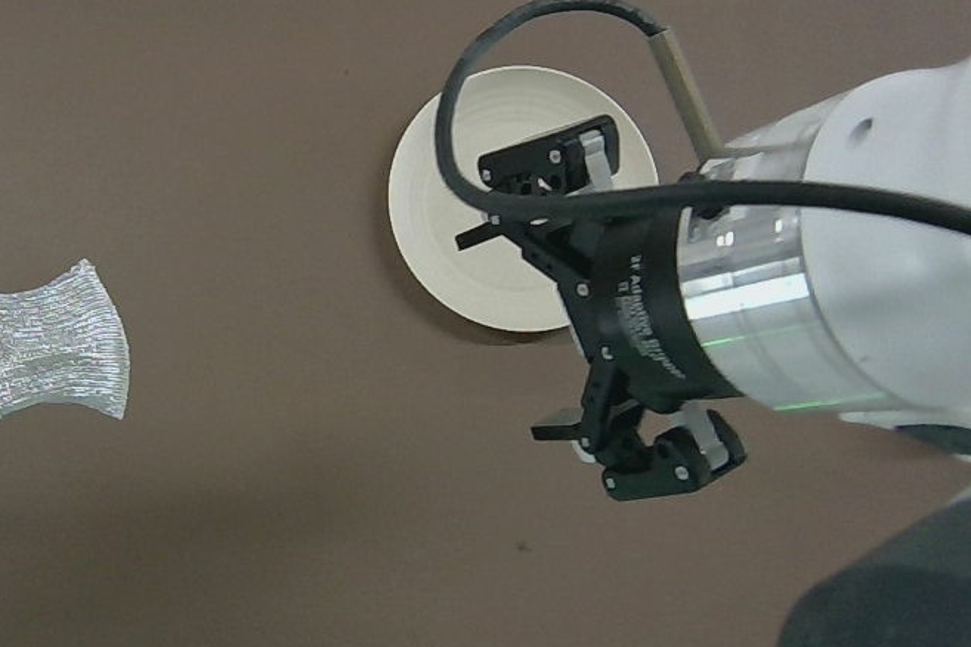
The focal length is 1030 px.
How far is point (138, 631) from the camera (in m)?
0.83
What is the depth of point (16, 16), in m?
0.89
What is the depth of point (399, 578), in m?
0.84
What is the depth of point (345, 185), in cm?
87.3
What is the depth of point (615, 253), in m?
0.32
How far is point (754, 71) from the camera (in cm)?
88.3
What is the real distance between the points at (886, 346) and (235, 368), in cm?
66.2
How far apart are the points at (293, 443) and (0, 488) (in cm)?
24.2
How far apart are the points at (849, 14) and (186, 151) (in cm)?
58.0
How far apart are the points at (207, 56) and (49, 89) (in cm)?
13.8
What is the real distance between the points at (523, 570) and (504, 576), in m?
0.02
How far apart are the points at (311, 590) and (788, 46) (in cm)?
61.0
